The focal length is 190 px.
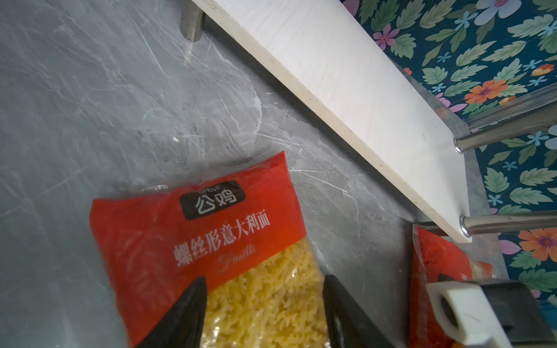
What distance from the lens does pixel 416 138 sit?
29.6 centimetres

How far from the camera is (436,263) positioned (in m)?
0.281

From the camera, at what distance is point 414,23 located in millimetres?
458

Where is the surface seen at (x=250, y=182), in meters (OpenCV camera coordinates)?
(-0.016, 0.006, 0.179)

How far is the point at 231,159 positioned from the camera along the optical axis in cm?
21.6

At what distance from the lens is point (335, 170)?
0.289 meters

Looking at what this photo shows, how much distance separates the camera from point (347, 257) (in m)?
0.257

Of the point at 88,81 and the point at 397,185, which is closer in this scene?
the point at 88,81

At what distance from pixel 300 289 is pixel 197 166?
0.145m

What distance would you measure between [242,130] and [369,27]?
472 mm

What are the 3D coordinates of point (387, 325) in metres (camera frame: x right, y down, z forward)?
(0.162, 0.188, 0.260)

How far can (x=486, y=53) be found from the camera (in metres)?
0.492

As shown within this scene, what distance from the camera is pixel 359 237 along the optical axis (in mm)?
276

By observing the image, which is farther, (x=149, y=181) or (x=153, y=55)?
(x=153, y=55)

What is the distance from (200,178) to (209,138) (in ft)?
0.141

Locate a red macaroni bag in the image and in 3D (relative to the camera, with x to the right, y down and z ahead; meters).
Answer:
(211, 241), at (-0.041, 0.044, 0.140)

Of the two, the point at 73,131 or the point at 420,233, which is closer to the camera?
the point at 73,131

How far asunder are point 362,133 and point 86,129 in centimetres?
27.5
